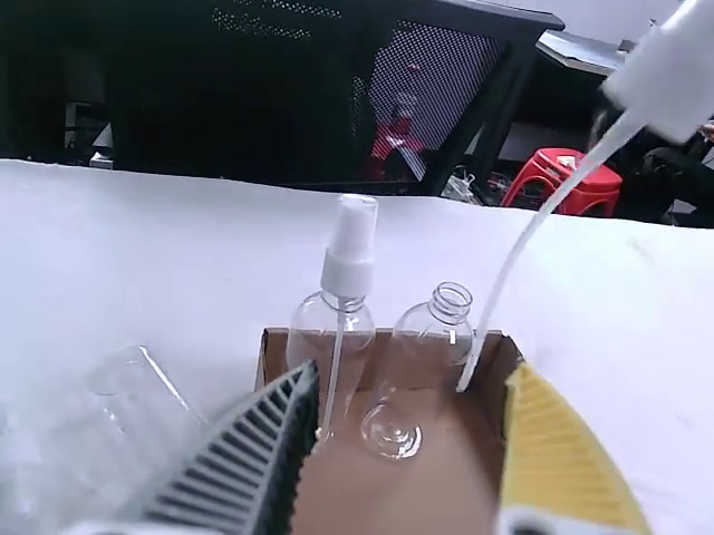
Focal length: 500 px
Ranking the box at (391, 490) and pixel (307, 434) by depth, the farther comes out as the box at (391, 490).
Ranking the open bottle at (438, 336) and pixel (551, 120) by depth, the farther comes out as pixel (551, 120).
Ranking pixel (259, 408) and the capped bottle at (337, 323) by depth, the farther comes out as the capped bottle at (337, 323).
